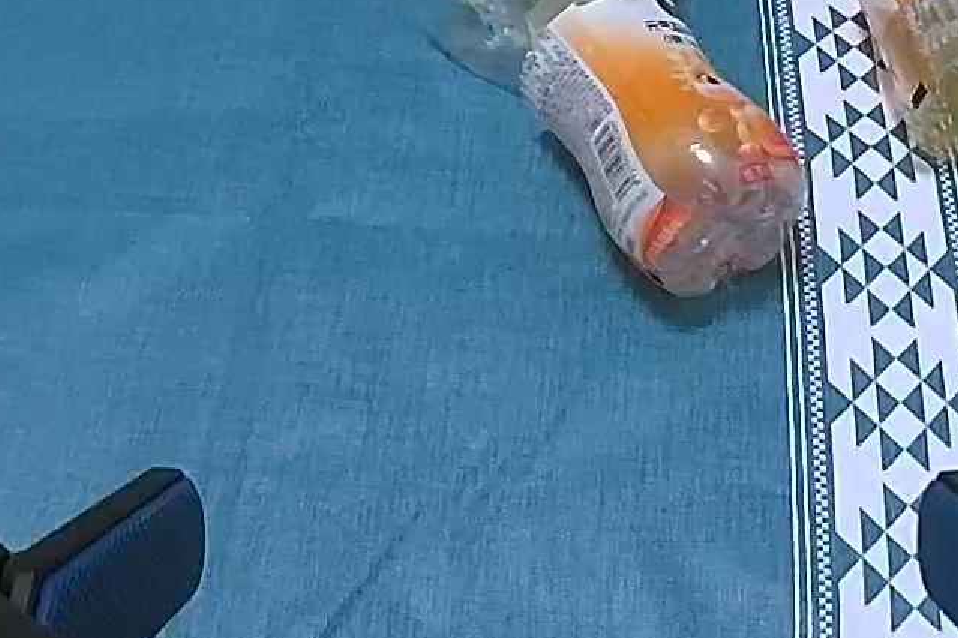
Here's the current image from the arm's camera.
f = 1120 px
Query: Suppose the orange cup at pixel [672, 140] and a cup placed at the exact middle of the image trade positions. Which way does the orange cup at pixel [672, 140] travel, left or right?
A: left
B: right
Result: A
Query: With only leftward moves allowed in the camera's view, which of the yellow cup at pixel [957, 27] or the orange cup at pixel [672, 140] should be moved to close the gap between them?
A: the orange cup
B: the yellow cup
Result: B
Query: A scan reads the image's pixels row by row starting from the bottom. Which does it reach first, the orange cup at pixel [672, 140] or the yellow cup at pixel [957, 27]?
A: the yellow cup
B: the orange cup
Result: B
